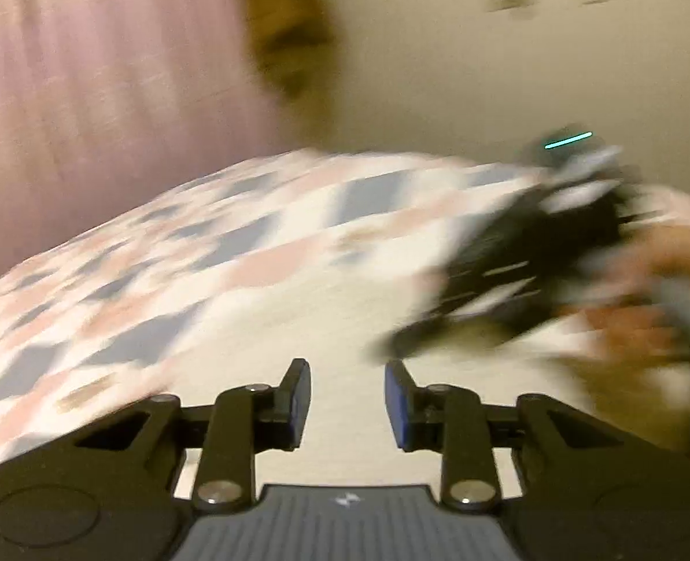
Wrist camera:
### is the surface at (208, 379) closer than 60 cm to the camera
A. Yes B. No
A.

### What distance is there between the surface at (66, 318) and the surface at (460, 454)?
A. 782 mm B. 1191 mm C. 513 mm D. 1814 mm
A.

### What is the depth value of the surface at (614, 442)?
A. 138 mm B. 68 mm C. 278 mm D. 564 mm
B.

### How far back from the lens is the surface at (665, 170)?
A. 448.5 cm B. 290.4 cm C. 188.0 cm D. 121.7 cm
D.

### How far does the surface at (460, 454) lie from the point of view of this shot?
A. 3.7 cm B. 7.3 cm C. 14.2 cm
B.

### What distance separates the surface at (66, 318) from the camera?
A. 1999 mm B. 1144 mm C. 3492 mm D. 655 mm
D.

